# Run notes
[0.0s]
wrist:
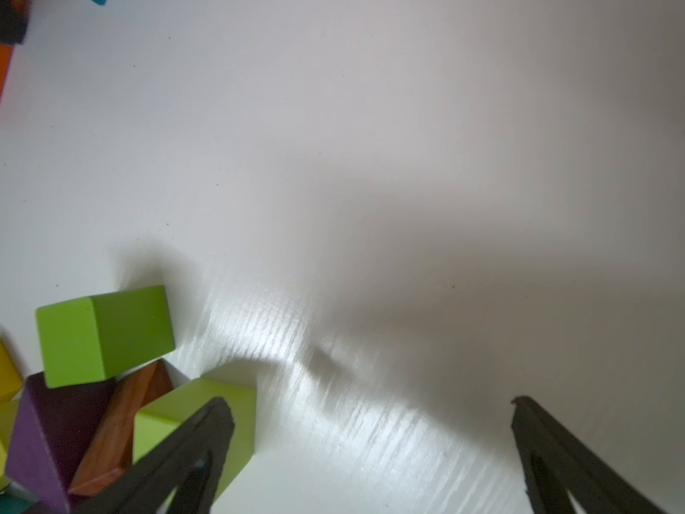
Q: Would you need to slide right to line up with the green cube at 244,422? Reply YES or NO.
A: NO
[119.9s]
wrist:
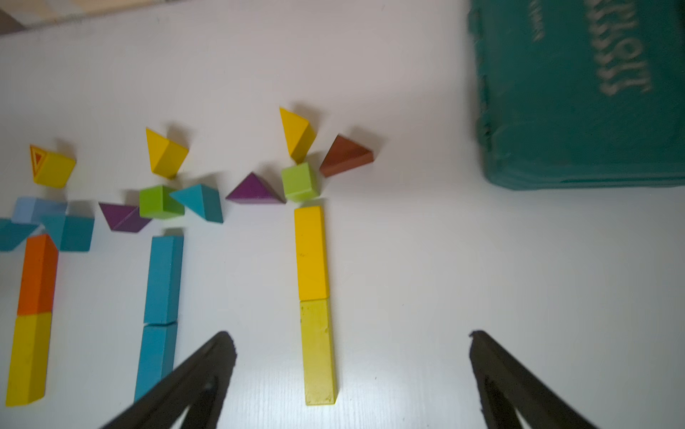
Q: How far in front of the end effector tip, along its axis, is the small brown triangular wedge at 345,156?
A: Approx. 7.5 inches.
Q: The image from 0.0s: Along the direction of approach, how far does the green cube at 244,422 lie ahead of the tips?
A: About 0.5 inches.
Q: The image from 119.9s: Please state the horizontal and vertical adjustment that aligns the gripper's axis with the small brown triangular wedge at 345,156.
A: Go 0.2 inches left and 0.9 inches up.
